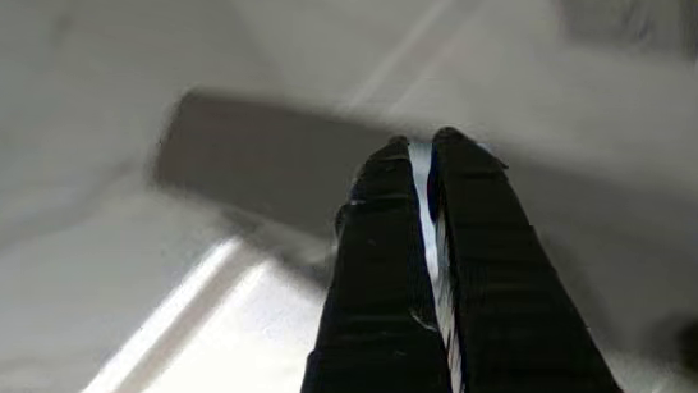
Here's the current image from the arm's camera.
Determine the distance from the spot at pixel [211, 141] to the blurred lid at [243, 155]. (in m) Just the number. 0.018
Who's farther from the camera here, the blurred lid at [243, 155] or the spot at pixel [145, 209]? spot at pixel [145, 209]
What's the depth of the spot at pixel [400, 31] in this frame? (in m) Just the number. 0.620
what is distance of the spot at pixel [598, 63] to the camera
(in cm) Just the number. 50.0
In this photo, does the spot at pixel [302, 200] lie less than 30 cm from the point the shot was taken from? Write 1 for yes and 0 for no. 1
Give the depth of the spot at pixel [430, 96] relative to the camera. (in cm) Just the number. 66.5
